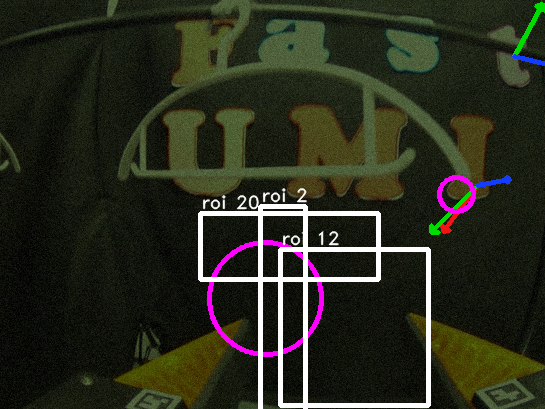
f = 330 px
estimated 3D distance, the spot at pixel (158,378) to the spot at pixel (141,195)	1146 mm
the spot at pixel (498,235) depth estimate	944 mm
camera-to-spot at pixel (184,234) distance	1123 mm
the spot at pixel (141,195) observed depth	1150 mm
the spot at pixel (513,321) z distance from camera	977 mm
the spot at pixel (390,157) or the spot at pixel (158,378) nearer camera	the spot at pixel (158,378)
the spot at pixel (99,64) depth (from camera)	1097 mm
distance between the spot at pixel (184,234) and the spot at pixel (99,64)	882 mm
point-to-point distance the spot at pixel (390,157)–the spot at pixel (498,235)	535 mm
